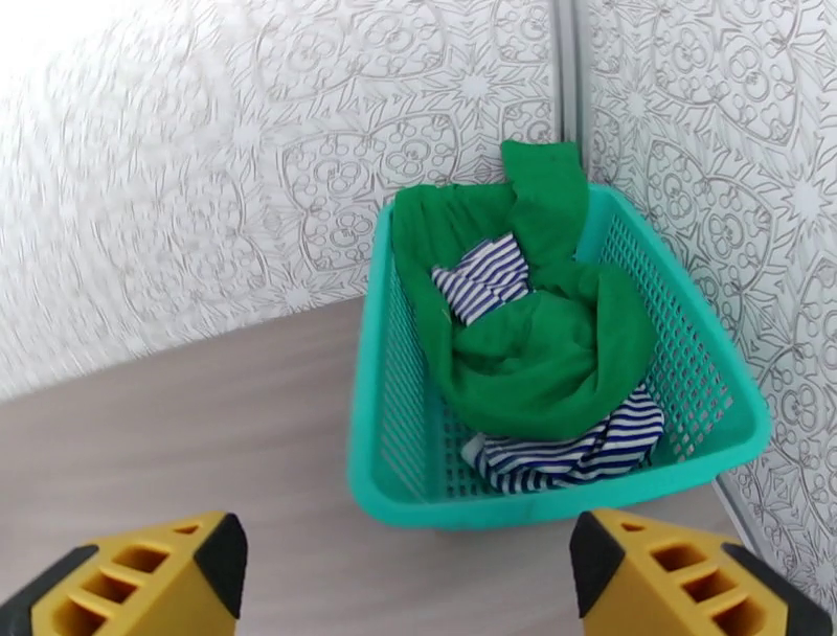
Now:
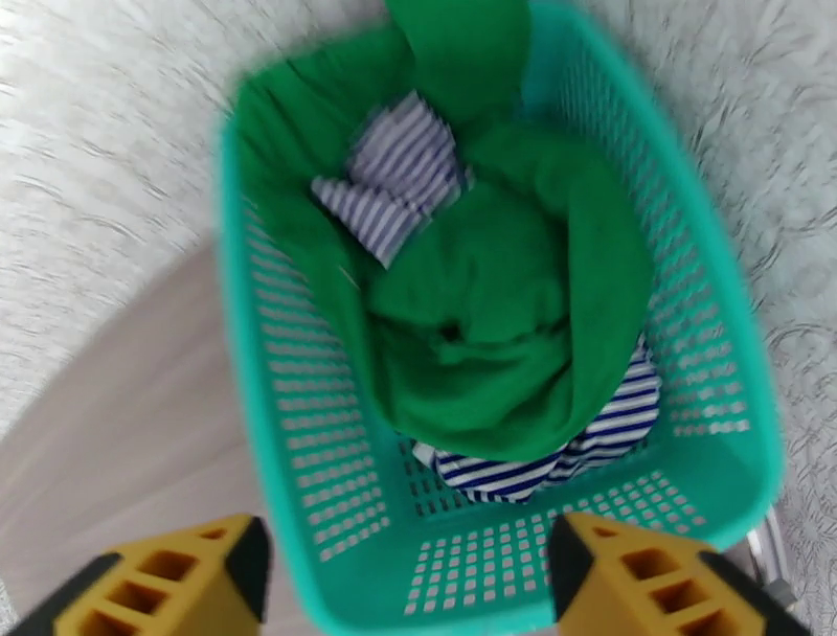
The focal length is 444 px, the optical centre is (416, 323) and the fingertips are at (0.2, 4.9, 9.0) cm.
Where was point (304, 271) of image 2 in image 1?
[417, 315]
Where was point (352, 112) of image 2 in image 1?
[467, 236]
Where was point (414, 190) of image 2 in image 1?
[498, 283]
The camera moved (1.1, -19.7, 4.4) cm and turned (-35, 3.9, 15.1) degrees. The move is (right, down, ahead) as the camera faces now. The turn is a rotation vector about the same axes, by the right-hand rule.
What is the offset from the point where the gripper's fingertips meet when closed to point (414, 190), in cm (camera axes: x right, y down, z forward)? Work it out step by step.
Match in image 1: (498, 283)
Lens distortion: small
Without the rotation = (498, 283) rotated by (35, -3.9, -15.1) degrees = (426, -71)
Shift in y = -71 - 190 = -261 px
Pixels from centre = -71 - 323 = -394 px
Depth = (focal length · move down - pixels from centre · move ahead) / shift = (444 · (-19.7) - (-394) · 4.4) / (-261) = (-8746.8 - (-1733.6)) / (-261) = -7013.2 / (-261) = 26.9 cm
Right of the camera ≈ -0.1 cm
Down from the camera ≈ -8.3 cm
From the fingertips = (right, down, depth) - fingertips = (-0.1, -8.3, 26.9) - (0.2, 4.9, 9.0) = (-0.3, -13.2, 17.9) cm
Would closing now pinch that exact spot? no
